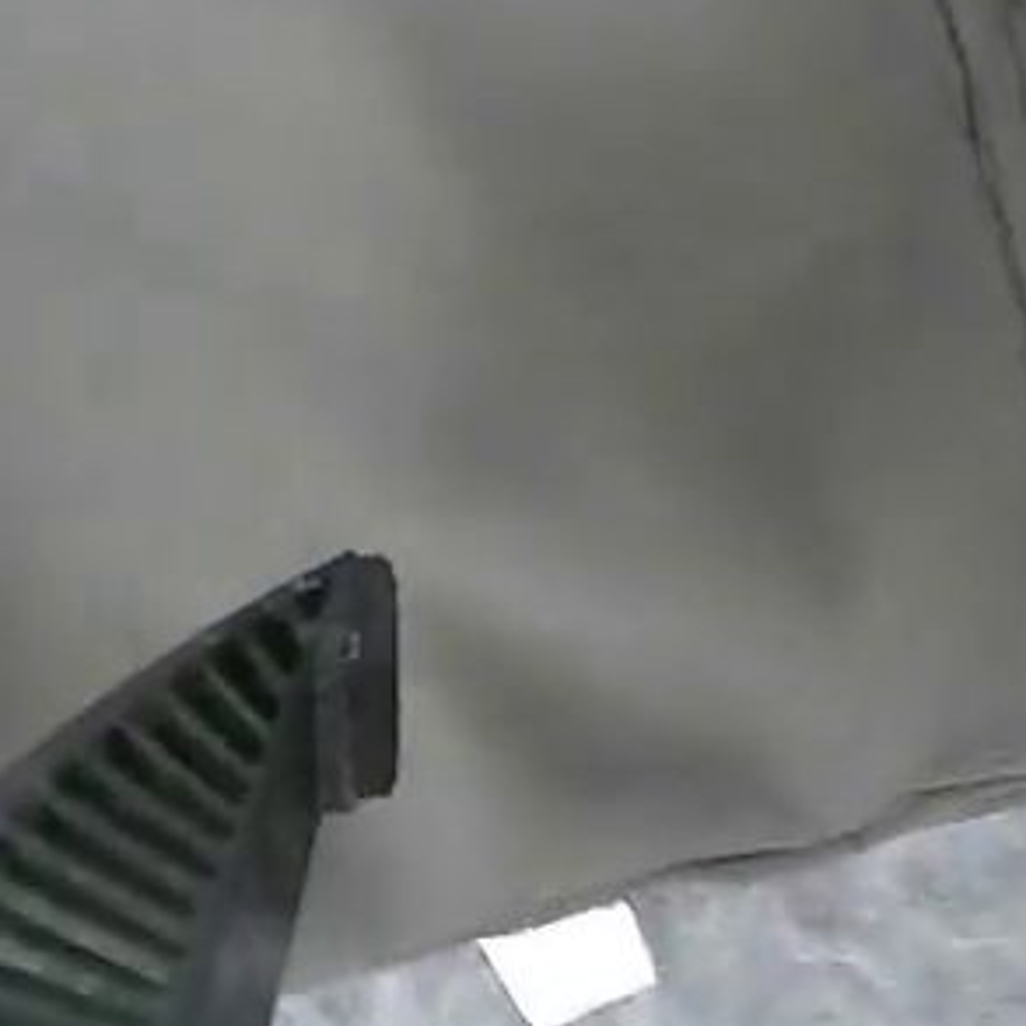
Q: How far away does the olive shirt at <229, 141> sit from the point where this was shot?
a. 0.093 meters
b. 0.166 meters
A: b. 0.166 meters
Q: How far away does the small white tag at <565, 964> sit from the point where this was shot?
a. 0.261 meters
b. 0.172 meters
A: b. 0.172 meters
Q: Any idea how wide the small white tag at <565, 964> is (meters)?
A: 0.011 meters
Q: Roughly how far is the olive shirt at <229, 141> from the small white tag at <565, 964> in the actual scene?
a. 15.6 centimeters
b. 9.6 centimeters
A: b. 9.6 centimeters
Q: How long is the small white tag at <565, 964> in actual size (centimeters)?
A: 1.7 centimeters
